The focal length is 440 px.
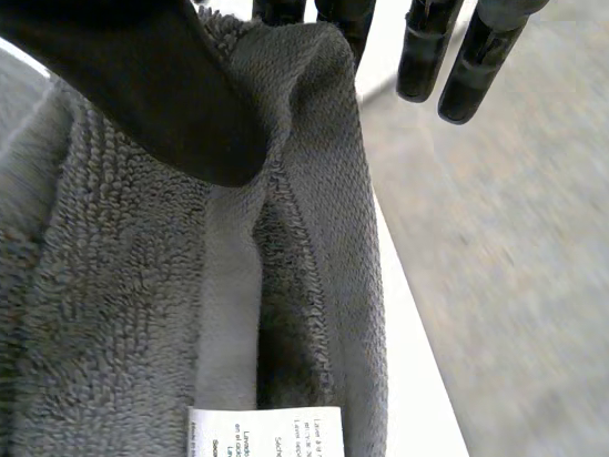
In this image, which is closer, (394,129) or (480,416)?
(480,416)

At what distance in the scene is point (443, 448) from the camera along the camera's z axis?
0.490 m

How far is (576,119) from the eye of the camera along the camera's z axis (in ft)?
1.974

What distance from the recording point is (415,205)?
0.716 meters

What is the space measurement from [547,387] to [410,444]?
0.197 m

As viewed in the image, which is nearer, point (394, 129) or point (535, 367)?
point (535, 367)

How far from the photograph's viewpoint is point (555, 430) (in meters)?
0.500

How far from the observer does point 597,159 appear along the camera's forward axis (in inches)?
22.40

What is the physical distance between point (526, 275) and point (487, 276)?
0.159ft

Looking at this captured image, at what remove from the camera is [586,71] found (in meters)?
0.615

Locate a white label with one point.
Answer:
[266,444]

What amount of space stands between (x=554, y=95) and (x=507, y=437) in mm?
466

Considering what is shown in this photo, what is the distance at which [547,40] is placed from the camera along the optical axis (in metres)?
0.669

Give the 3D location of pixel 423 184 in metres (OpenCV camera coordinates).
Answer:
(0.194, -0.072, 0.721)

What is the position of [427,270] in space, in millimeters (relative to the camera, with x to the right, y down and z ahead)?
(183, 62, 662)

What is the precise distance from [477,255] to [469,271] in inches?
0.96

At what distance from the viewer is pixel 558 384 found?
1.684 feet
